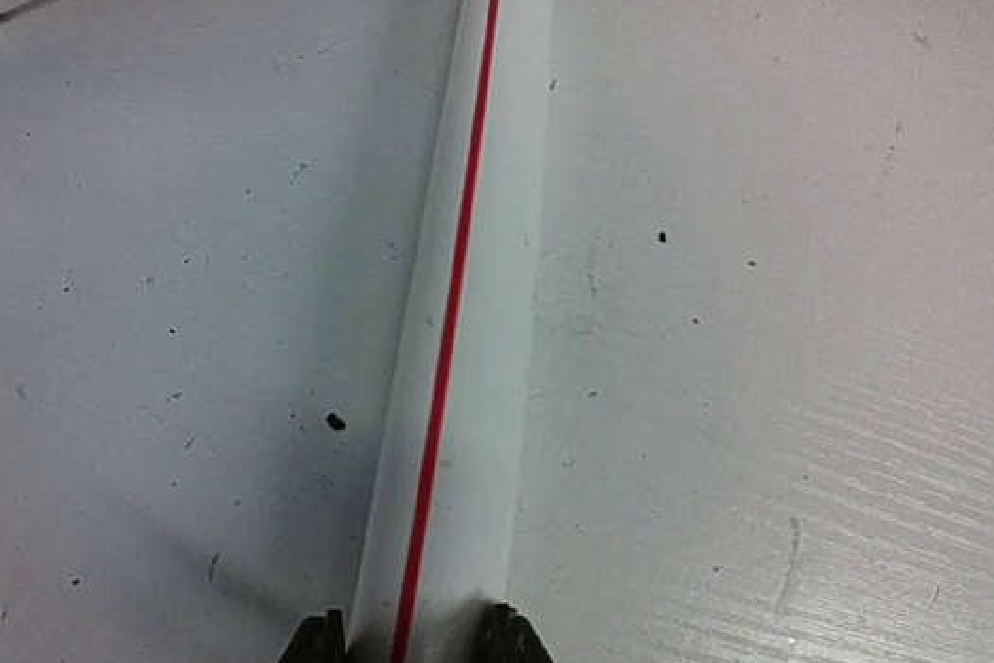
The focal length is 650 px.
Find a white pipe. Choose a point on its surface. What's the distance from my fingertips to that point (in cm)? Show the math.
Where the fingertips would meet: at (425, 638), depth ≈ 9.4 cm
White pipe: at (470, 512), depth ≈ 10.5 cm
Forward = object depth − fingertip depth = 10.5 − 9.4 = 1.1 cm
Right of the fingertips ≈ 0.8 cm
Down from the fingertips ≈ -1.8 cm
Total distance = √(forward² + right² + down²) = √(1.1² + 0.8² + (-1.8)²) = 2.3 cm
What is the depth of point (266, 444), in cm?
12.6
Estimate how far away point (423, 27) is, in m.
0.175
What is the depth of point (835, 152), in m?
0.120
